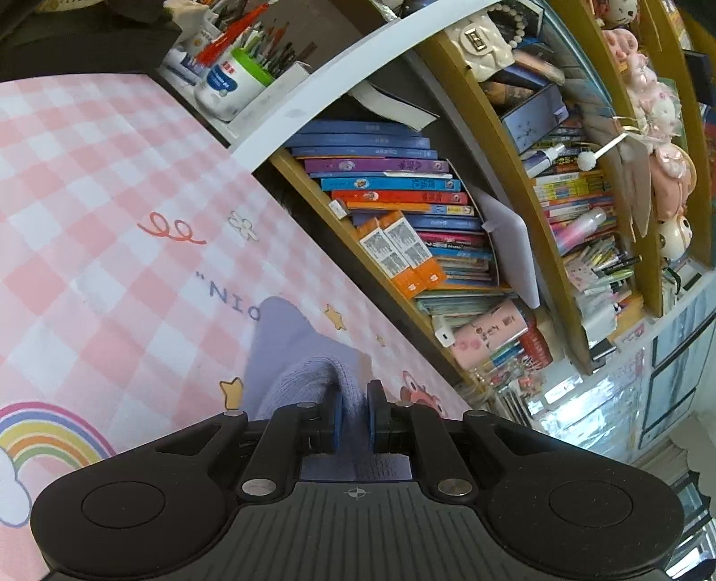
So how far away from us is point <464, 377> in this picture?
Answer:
69.1cm
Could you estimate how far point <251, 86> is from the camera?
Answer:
38.3cm
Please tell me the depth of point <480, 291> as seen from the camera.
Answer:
65.5cm
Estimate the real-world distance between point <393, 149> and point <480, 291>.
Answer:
33.6cm
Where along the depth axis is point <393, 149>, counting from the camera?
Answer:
48.8cm
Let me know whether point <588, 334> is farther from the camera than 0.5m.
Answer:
Yep
